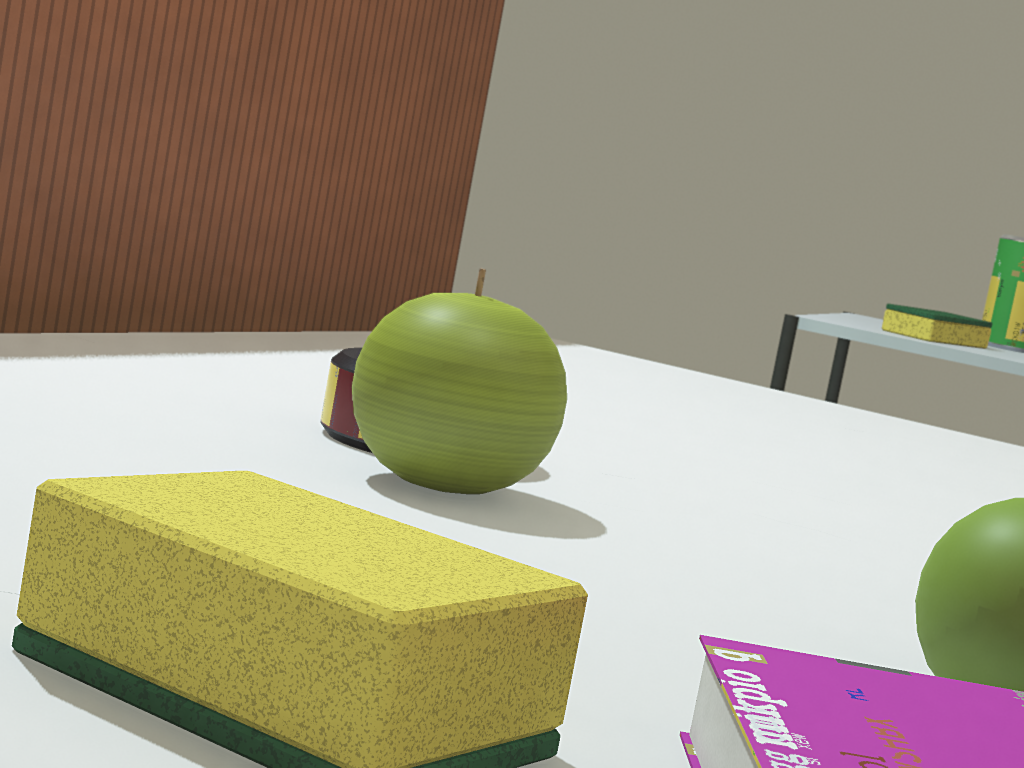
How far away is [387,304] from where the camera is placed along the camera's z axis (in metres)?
1.353

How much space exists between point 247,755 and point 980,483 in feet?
2.340

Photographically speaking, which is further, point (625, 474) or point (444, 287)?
point (444, 287)

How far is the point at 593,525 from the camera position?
67.9 centimetres

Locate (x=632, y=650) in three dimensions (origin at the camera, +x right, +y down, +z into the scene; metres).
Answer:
(0.033, 0.073, 0.508)

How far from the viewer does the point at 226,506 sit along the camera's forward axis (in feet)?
1.344

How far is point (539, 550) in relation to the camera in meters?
0.617

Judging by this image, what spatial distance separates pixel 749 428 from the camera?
3.481ft

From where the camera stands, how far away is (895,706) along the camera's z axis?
0.401m

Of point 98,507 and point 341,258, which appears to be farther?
point 341,258

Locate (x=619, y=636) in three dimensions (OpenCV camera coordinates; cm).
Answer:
(3.0, 7.1, 52.1)

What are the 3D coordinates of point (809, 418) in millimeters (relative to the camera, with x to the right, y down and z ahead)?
(189, 22, 1172)

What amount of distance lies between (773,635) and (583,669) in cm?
9.9

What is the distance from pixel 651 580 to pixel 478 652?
241mm

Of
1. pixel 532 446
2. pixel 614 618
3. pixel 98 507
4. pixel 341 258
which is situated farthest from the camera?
pixel 341 258

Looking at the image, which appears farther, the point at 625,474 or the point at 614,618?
the point at 625,474

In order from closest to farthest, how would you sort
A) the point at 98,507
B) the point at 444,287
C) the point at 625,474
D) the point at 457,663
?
the point at 457,663
the point at 98,507
the point at 625,474
the point at 444,287

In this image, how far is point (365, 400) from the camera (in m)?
0.668

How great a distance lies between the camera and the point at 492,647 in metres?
0.372

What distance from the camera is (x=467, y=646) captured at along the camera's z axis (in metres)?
0.364

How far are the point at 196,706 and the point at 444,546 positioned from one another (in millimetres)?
68

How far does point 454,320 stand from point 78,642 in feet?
0.943

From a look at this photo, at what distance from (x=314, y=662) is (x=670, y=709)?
131mm
